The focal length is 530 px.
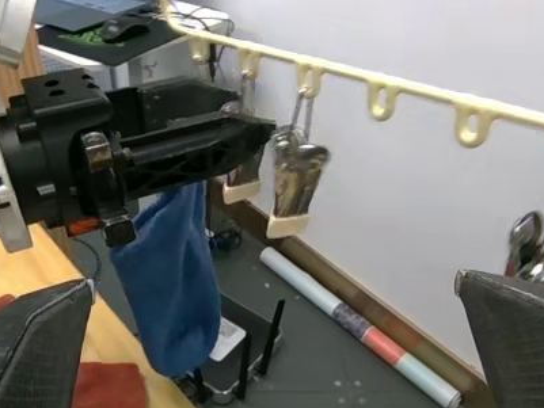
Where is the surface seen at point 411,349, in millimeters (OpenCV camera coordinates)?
(323, 338, 1242)

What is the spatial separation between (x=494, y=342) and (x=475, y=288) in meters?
0.012

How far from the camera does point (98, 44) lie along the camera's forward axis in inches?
40.81

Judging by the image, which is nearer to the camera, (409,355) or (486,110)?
(486,110)

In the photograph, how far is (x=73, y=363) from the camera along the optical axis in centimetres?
9.2

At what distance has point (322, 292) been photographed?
1363mm

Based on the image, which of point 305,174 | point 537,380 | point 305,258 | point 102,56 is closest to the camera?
point 537,380

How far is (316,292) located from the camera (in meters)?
1.367

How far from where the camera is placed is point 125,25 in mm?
1057

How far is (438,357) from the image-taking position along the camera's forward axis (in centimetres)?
119.6

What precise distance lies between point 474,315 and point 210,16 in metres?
1.166

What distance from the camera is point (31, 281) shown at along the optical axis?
442mm

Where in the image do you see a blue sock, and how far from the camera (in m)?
(172,278), 0.312 m

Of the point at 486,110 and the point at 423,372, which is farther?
the point at 423,372

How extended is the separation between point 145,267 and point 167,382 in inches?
4.80

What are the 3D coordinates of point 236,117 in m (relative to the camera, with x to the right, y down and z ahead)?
(-0.015, -0.036, 0.225)

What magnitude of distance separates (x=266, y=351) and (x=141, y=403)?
2.598 feet

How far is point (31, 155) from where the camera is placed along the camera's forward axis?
190mm
